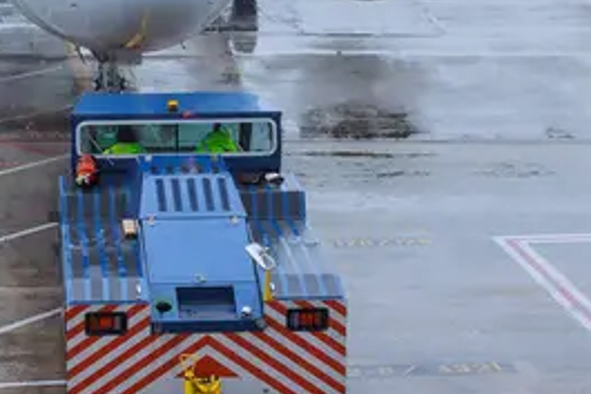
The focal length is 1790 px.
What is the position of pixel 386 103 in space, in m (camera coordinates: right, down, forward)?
(1.18, -1.21, 23.22)

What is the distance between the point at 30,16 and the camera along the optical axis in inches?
750

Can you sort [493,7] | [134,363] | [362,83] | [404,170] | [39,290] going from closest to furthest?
[134,363] < [39,290] < [404,170] < [362,83] < [493,7]

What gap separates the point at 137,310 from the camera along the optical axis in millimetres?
12623

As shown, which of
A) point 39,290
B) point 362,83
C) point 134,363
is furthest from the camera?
point 362,83

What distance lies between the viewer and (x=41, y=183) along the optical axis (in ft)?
63.5

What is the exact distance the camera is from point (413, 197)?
62.8 ft

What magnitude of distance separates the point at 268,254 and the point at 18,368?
2.21 meters

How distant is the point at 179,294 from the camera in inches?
510

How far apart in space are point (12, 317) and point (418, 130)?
8.02 metres

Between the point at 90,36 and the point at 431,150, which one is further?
the point at 431,150

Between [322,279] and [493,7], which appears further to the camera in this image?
[493,7]

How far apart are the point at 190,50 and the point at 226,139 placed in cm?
1009

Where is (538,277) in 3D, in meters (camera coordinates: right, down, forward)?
(2.23, 0.73, 16.64)

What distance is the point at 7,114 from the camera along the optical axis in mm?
22339

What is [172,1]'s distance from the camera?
55.7 feet

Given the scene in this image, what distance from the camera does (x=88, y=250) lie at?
46.0 ft

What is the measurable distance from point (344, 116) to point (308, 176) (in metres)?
2.87

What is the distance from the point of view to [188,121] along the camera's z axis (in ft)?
52.3

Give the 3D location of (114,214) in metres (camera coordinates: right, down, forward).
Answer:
(-1.50, 0.15, 14.90)

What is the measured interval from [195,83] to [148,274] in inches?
432

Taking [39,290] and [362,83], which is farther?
[362,83]

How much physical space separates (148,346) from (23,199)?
6.44 m
